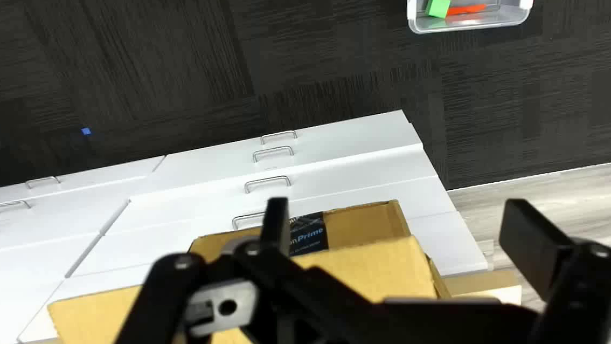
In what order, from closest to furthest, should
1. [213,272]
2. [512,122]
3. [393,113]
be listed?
1. [213,272]
2. [393,113]
3. [512,122]

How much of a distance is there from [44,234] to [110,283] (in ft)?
1.222

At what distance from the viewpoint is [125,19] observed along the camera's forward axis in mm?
1226

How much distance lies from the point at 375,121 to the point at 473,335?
1122mm

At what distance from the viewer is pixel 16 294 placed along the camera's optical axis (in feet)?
2.597

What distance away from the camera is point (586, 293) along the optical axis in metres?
0.088

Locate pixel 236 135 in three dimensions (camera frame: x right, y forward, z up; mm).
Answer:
(-240, 1403, 128)

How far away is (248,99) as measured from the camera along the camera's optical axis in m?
1.338

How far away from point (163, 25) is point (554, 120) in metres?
1.334

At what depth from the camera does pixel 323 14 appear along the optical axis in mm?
1200

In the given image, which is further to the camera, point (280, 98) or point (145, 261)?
point (280, 98)

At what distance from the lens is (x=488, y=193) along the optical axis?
1487 mm

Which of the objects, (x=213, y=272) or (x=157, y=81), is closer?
(x=213, y=272)

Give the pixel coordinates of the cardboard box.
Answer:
(366, 268)

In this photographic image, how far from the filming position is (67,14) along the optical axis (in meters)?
1.227

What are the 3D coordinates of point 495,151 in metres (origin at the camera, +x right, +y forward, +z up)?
(0.692, 1.406, 0.075)

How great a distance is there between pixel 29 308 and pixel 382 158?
776mm

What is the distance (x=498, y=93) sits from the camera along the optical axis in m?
1.301
